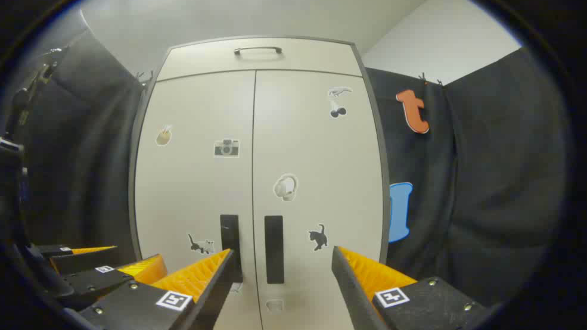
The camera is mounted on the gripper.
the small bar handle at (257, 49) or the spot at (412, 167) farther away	spot at (412, 167)
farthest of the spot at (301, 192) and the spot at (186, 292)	spot at (301, 192)
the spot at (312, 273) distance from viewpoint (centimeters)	28.3
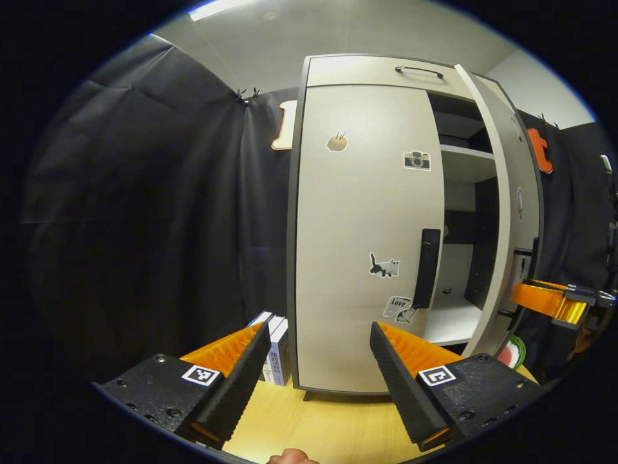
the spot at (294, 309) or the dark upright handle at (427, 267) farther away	spot at (294, 309)
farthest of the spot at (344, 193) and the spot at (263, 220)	spot at (263, 220)
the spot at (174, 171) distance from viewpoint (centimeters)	53.8
